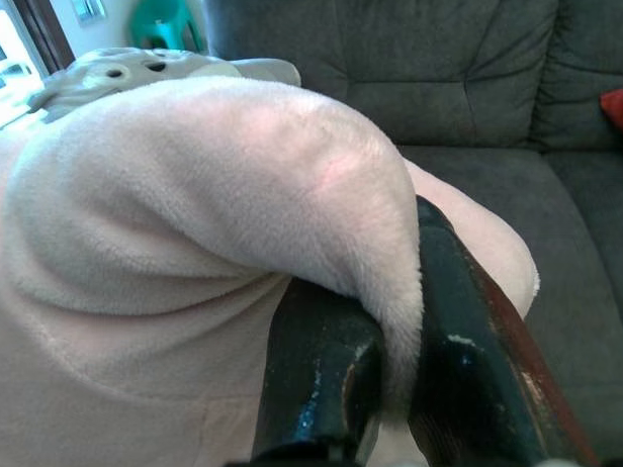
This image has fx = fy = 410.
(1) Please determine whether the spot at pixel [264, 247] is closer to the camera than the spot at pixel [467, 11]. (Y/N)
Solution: Y
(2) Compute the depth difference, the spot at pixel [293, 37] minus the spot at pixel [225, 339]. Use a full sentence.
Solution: The difference in camera distance, the spot at pixel [293, 37] minus the spot at pixel [225, 339], is 69.6 cm.
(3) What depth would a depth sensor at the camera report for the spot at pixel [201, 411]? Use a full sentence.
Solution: The z-distance from the camera to the spot at pixel [201, 411] is 10.1 cm.
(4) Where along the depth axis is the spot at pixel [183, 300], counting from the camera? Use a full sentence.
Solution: The spot at pixel [183, 300] is at a depth of 8.2 cm.
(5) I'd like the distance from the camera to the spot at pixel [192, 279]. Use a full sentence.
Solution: The camera sees the spot at pixel [192, 279] at a depth of 7.7 cm.
